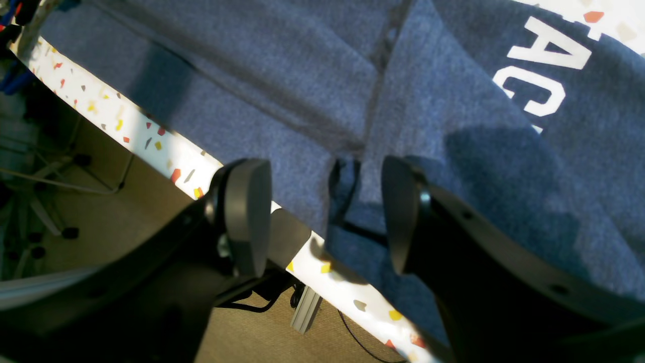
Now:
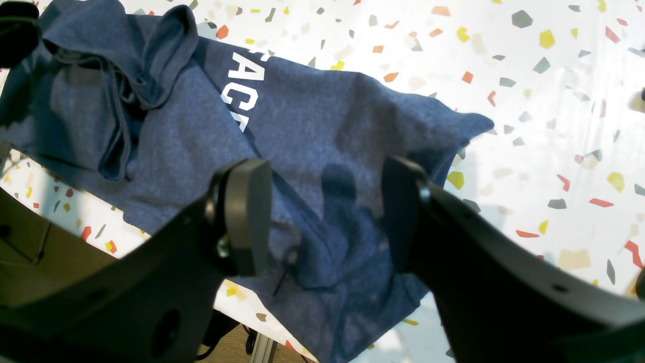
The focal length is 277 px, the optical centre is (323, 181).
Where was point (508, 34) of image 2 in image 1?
out of view
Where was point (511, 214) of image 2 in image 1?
out of view
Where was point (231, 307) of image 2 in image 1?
[325, 285]
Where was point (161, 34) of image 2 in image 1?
out of view
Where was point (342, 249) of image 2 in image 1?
hidden
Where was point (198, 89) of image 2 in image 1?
[314, 18]
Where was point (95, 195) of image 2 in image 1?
[187, 136]
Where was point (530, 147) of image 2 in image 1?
out of view
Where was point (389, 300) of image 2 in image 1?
hidden
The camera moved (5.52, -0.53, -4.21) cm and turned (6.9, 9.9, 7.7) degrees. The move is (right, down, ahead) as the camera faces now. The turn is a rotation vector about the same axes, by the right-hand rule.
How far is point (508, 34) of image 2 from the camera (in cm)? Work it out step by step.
Same point in image 1: out of view, so can't triangulate
Depth ~ 20.9 cm
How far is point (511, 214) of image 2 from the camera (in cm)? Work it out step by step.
Same point in image 1: out of view, so can't triangulate
Depth ~ 19.1 cm
